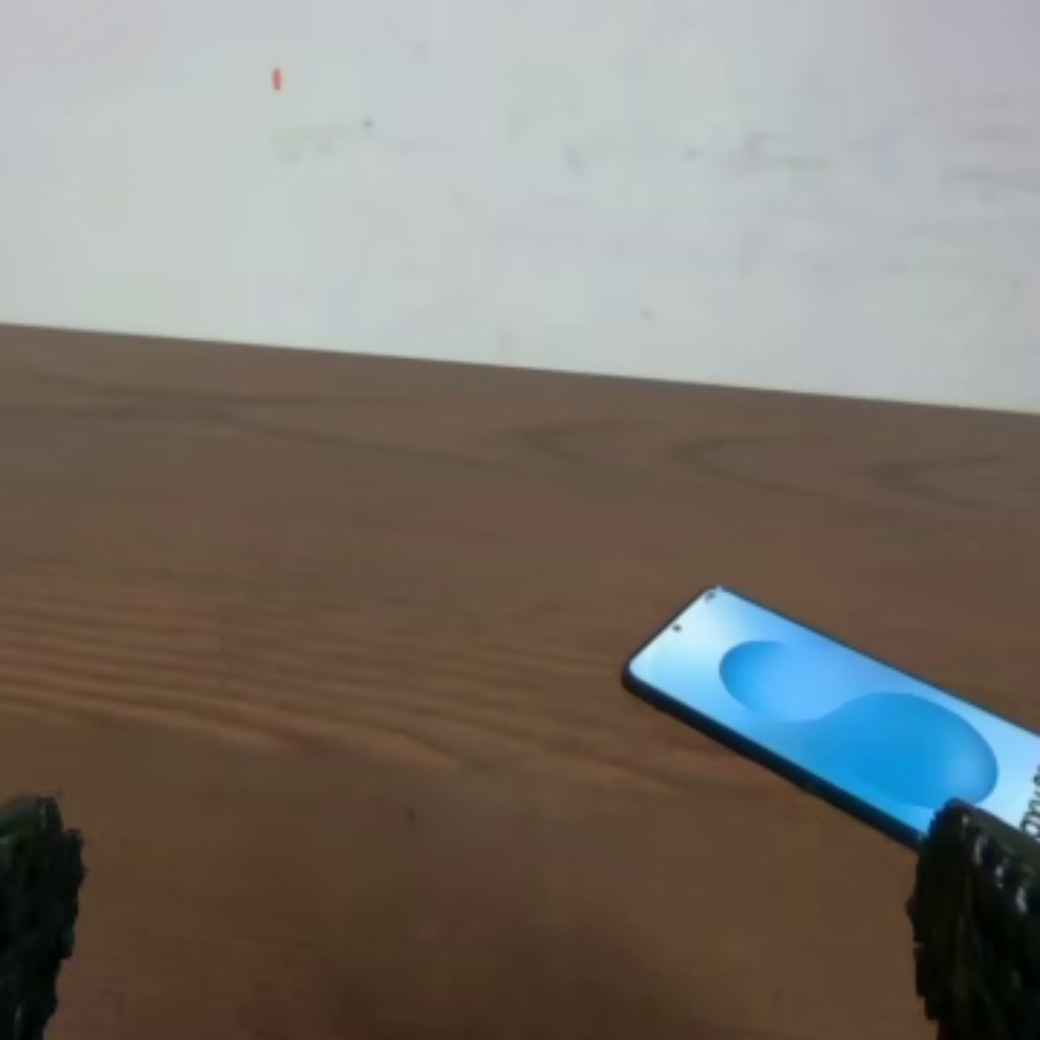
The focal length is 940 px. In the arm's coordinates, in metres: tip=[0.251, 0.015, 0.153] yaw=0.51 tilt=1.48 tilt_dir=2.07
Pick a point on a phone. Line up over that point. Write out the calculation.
Phone: at (859, 717)
Spot straight below the gripper: below the image
Offset right in the image: about 0.139 m
Offset up in the image: about 0.191 m
Image right, in the arm's axes = (cos(yaw), sin(yaw)) = (cos(0.51), sin(0.51)) = (0.873, 0.488)
Image up, in the arm's axes = (-sin(yaw), cos(yaw)) = (-0.488, 0.873)
Move = offset right * image right + offset up * image up = 0.139 * (0.873, 0.488) + 0.191 * (-0.488, 0.873) = (0.028, 0.235) m
Target = tip + move = (0.251, 0.015) + (0.028, 0.235) = (0.279, 0.250) m
Distance to move = sqrt(0.028^2 + 0.235^2) = 0.237 m
Lined up to begin with (within 0.02 m)? 0.237 >= 0.02, so no
